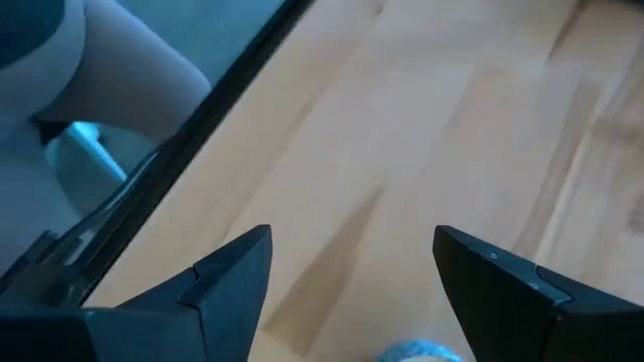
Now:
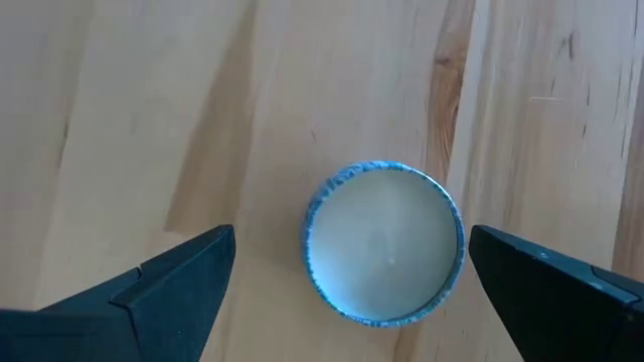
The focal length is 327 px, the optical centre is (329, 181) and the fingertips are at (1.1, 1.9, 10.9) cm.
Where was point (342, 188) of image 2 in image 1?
[411, 360]
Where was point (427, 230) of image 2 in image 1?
out of view
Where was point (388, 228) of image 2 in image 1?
out of view
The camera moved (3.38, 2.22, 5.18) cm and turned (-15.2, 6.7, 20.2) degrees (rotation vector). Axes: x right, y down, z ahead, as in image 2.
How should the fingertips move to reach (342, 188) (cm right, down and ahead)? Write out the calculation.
Same point in image 1: (411, 360)
Lens distortion: small
Corrected for the turn = (411, 360) rotated by (15.2, -6.7, -20.2) degrees = (402, 230)
Disparity in x = 402 − 342 = 60 px
Pixels from centre = 402 − 329 = 73 px
Depth = (focal length × move right − pixels from centre × move ahead) / disparity = (327 × 3.38 − 73 × 5.18) / 60 = (1105.26 − 378.14) / 60 = 727.12 / 60 = 12.1 cm
Right of the camera = (x − centre x) × depth / focal length = (342 − 329) × 12.1 / 327 = 0.5 cm
Down from the camera = (y − centre y) × depth / focal length = (188 − 181) × 12.1 / 327 = 0.3 cm
From the fingertips = (right, down, depth) − fingertips = (0.5, 0.3, 12.1) − (1.1, 1.9, 10.9) = (-0.6, -1.6, 1.2) cm
Between the fingers? no
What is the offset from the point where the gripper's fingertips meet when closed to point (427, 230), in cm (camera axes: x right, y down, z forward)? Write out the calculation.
Same point in image 1: out of view, so can't triangulate
Depth ≈ 11.7 cm
Right of the camera = (x − centre x) × depth / focal length = (427 − 329) × 11.7 / 327 = 3.5 cm
Down from the camera = (y − centre y) × depth / focal length = (230 − 181) × 11.7 / 327 = 1.8 cm
From the fingertips = (right, down, depth) − fingertips = (3.5, 1.8, 11.7) − (1.1, 1.9, 10.9) = (2.4, -0.1, 0.8) cm
Between the fingers? maybe
